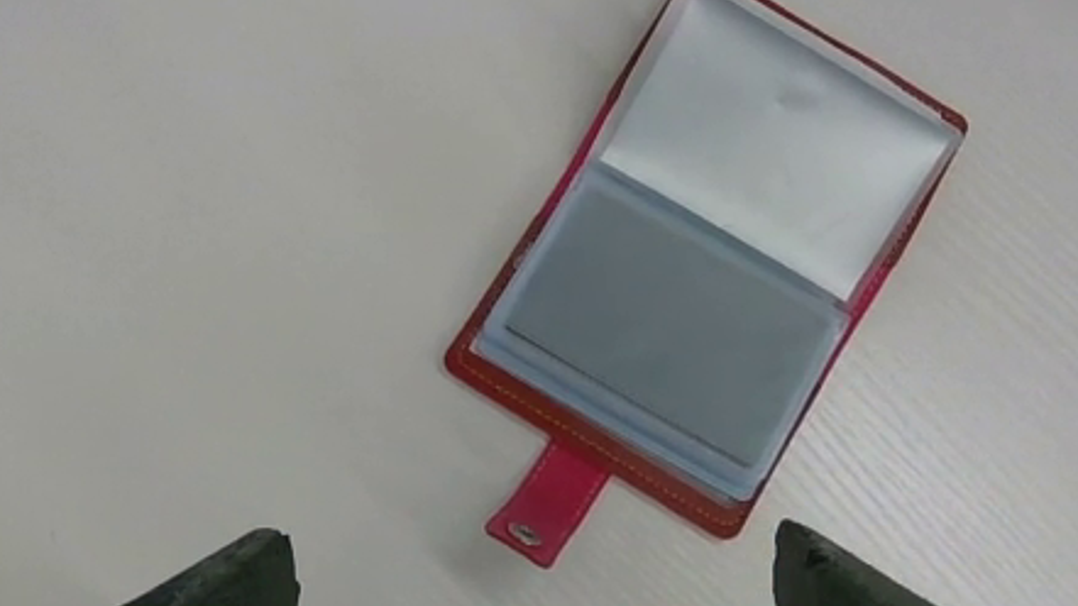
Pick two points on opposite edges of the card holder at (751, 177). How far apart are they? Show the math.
Actual span ~ 17.7 cm
Edge pixels: (526, 555), (830, 39)
Span in pixels = sqrt((830 - 526)**2 + (555 - 39)**2) = 599 px
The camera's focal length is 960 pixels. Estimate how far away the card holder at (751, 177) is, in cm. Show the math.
Distance from the camera = focal length * actual span / span in pixels = 960 * 17.7 / 599 = 28.4 cm
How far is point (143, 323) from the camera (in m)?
0.295
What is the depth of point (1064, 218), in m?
0.312
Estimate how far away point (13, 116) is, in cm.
30.5
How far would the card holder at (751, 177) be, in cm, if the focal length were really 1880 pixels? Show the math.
Distance from the camera = focal length * actual span / span in pixels = 1880 * 17.7 / 599 = 55.6 cm
